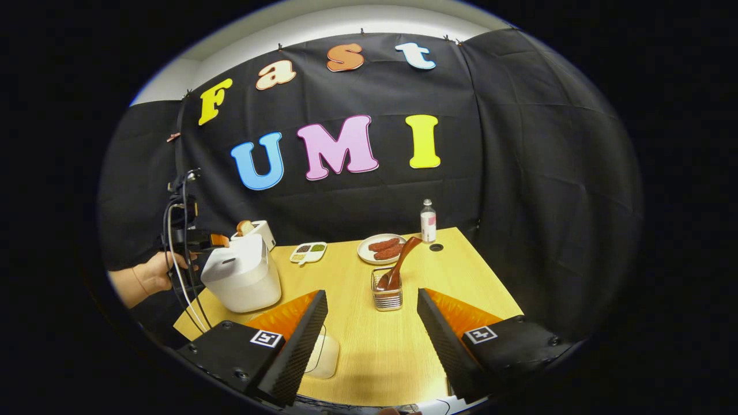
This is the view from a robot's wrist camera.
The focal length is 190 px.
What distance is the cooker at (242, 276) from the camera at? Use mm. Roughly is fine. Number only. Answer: 381
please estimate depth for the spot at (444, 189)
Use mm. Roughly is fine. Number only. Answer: 893
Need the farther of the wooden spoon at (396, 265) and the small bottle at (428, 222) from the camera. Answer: small bottle
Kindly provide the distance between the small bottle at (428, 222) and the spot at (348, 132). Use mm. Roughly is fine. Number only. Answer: 572
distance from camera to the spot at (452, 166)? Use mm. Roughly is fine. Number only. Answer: 849
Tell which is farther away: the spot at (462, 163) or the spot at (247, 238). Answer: spot at (462, 163)
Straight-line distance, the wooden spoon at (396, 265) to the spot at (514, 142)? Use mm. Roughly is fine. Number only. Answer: 832
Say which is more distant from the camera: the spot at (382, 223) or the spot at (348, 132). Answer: spot at (382, 223)
